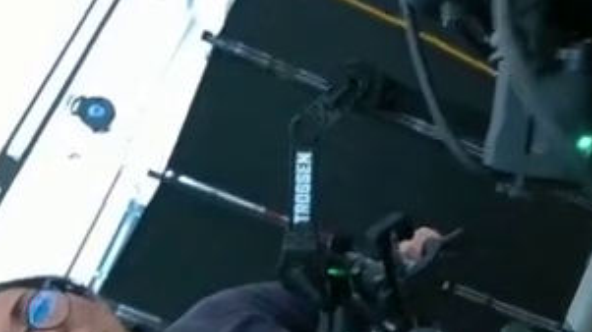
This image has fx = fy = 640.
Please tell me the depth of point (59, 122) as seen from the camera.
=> That's 269.0 centimeters.
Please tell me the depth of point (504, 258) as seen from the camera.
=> That's 232.6 centimeters.
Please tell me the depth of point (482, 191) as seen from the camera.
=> That's 237.9 centimeters.
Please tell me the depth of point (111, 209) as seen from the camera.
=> That's 254.1 centimeters.
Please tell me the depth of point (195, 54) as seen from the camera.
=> That's 255.8 centimeters.
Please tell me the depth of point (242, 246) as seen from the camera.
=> That's 233.4 centimeters.
